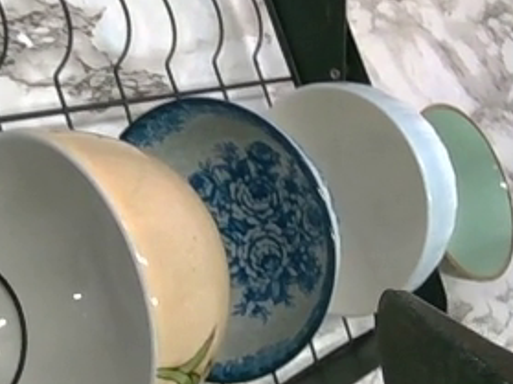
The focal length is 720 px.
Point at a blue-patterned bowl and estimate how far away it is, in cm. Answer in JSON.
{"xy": [262, 226], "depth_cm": 33.1}
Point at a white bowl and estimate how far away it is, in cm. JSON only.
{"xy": [372, 197], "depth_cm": 33.9}
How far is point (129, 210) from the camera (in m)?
0.208
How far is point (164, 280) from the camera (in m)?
0.208
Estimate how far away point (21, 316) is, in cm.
28.8
